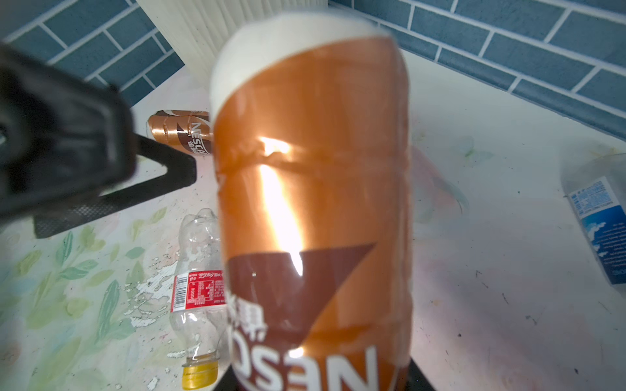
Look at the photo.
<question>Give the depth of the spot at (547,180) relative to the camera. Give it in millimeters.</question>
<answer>approximately 266 mm</answer>
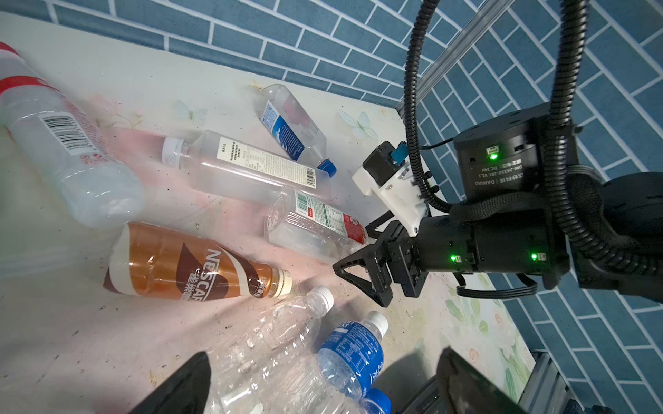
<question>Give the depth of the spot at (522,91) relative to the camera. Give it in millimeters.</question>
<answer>approximately 541 mm</answer>
